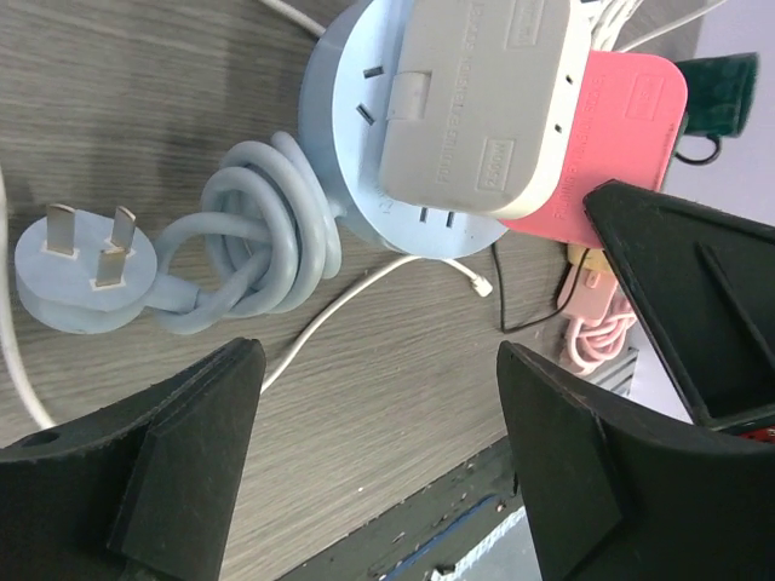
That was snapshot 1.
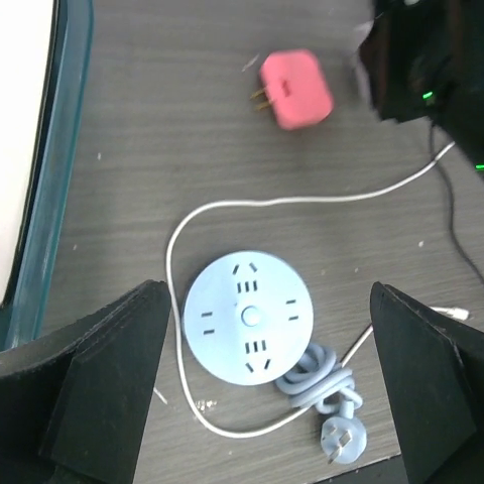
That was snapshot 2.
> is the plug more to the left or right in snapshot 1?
Left
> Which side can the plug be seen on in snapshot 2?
Right
